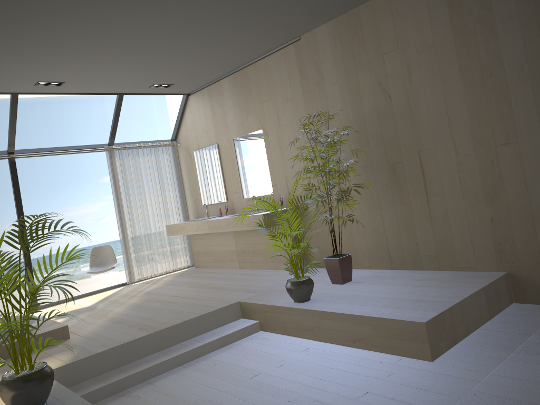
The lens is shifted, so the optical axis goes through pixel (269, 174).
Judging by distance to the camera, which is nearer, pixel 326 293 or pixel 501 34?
pixel 501 34

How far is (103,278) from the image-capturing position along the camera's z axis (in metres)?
16.4

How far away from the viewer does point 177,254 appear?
7497mm

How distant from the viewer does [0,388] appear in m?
2.68

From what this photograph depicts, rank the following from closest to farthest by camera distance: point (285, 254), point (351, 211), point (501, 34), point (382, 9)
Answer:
point (501, 34) → point (382, 9) → point (351, 211) → point (285, 254)

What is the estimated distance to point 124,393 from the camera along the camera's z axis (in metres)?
3.49

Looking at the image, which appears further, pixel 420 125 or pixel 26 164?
pixel 26 164

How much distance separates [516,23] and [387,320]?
255cm

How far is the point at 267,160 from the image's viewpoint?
6.17 metres

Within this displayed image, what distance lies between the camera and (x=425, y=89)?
4.38 meters

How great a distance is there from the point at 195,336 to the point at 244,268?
2.31 metres

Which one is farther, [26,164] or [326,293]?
[26,164]

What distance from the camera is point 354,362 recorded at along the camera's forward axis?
3.31 m

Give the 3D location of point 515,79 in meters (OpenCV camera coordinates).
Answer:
(1.99, -0.77, 3.78)

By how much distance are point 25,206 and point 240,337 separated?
13655mm

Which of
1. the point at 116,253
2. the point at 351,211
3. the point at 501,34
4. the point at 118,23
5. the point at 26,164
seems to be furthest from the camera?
the point at 116,253

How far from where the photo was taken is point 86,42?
14.9 ft

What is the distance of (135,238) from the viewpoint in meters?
7.08

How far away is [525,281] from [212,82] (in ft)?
15.7

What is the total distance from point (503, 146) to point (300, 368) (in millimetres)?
2440

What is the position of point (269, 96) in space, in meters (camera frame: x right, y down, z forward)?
(-0.01, -1.01, 6.00)

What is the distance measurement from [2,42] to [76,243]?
13149 millimetres

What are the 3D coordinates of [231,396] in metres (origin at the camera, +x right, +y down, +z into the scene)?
(-0.26, 1.48, 3.10)
